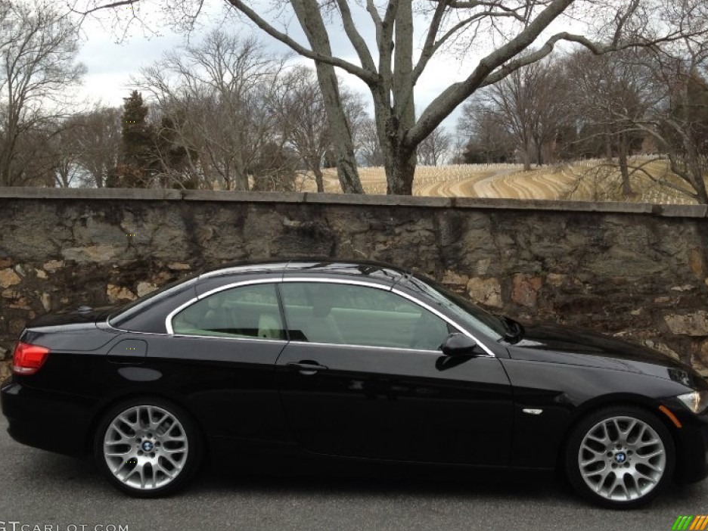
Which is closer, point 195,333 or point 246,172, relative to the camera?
point 195,333

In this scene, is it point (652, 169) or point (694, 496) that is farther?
point (652, 169)

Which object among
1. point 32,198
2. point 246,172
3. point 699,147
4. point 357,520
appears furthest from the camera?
point 246,172

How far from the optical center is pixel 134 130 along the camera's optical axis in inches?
1809

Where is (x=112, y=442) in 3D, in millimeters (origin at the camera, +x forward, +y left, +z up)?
(3912, 1389, -1015)

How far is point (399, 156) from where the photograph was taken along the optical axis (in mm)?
10736

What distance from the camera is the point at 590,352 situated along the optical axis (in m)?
4.04

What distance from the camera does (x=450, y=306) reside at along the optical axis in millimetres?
4171

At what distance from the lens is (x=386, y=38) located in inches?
424

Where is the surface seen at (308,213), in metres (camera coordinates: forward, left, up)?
(7.00, 0.47, 0.54)

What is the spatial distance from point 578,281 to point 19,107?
42.7m

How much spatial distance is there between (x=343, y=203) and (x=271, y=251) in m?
0.89

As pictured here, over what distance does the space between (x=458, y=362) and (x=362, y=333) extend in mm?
590

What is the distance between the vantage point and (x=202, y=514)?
12.1 feet

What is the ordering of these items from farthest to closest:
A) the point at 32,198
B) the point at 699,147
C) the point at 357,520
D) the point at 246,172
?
1. the point at 246,172
2. the point at 699,147
3. the point at 32,198
4. the point at 357,520

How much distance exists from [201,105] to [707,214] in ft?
111

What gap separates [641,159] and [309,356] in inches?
1939

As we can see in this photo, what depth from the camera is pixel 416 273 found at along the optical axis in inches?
187

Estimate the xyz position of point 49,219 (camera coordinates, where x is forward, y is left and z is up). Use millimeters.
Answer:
(6871, 3078, 463)

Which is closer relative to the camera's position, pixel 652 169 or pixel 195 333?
pixel 195 333

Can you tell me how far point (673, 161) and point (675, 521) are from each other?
23369mm

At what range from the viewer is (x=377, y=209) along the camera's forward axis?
22.9ft

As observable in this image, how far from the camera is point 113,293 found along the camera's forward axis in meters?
6.96
